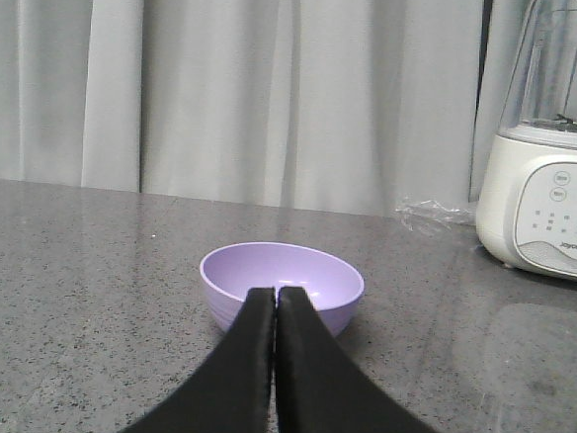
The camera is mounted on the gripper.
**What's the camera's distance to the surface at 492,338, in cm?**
46.3 cm

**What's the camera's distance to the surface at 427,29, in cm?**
78.7 cm

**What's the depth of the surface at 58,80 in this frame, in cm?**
76.4 cm

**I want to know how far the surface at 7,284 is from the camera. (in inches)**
17.9 in

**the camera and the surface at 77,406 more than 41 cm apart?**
no

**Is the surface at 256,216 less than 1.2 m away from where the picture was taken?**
yes

